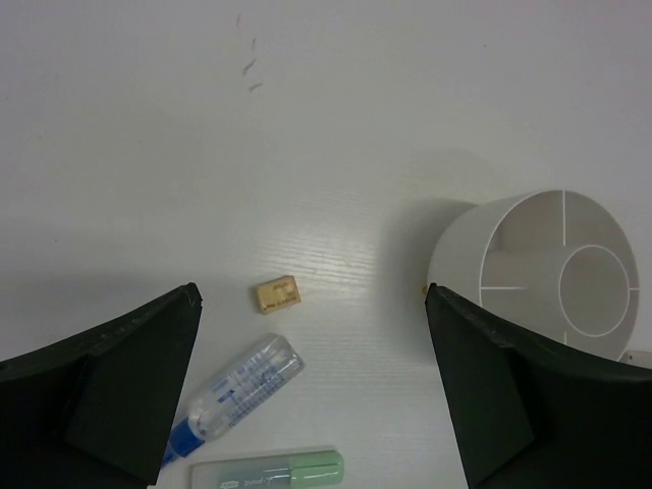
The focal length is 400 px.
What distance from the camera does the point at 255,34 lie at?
0.330 metres

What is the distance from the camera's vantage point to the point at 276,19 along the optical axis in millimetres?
336

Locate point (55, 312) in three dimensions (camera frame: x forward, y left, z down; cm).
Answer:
(27.9, 19.4, 4.8)

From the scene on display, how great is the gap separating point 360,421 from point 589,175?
34.6cm

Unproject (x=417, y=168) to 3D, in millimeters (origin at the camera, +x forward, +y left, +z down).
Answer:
(365, -80, -70)

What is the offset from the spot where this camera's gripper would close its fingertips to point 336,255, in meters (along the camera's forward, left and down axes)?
(0.190, -0.012, -0.010)

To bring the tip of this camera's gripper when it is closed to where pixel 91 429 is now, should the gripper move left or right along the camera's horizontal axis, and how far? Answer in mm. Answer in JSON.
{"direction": "left", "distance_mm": 43}

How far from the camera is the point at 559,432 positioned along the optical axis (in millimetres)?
66

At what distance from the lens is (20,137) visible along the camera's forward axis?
279 millimetres

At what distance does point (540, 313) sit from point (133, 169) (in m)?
0.313

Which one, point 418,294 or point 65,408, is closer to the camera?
point 65,408

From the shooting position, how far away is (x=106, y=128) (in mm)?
295

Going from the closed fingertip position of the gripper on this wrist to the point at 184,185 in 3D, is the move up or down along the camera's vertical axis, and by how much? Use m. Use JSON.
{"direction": "up", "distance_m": 0.064}

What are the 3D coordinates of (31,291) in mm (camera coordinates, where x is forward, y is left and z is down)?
(276, 209, 33)

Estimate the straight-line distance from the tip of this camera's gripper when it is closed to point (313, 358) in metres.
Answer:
0.194

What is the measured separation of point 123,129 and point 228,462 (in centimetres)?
26.5

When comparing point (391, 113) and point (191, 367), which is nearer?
point (191, 367)

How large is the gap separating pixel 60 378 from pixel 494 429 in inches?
3.60

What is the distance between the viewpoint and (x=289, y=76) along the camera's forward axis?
1.104 feet

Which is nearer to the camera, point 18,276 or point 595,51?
point 18,276

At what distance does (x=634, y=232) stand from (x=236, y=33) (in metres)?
0.454

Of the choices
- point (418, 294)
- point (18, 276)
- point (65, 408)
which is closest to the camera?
point (65, 408)

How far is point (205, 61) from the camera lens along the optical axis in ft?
1.042

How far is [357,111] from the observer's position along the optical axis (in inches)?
13.83

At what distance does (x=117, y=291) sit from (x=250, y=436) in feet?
0.493

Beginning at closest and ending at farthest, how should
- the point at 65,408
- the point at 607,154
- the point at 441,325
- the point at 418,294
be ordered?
1. the point at 65,408
2. the point at 441,325
3. the point at 418,294
4. the point at 607,154

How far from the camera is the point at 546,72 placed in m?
0.413
